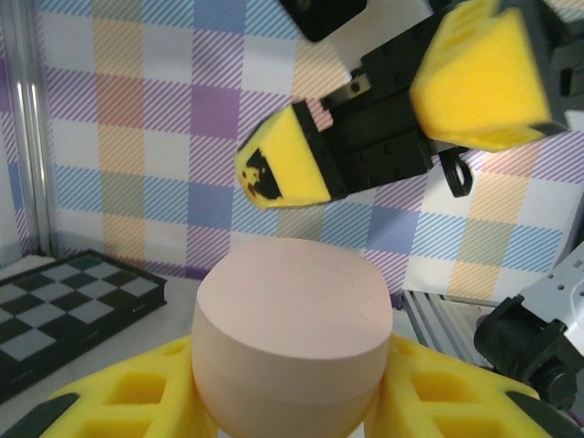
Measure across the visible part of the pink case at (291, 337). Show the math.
True size ~ 3.5 cm
Endpoints: (192, 337), (390, 337)
Size in the image = 390 - 192 = 198 px
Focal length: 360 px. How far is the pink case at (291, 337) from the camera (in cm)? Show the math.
Depth = focal length * true size / size in the image = 360 * 3.5 / 198 = 6.4 cm
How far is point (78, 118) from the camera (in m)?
0.660
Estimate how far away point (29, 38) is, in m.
0.605
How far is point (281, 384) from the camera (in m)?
0.054
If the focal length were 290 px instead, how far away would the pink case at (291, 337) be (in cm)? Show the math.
Depth = focal length * true size / size in the image = 290 * 3.5 / 198 = 5.1 cm
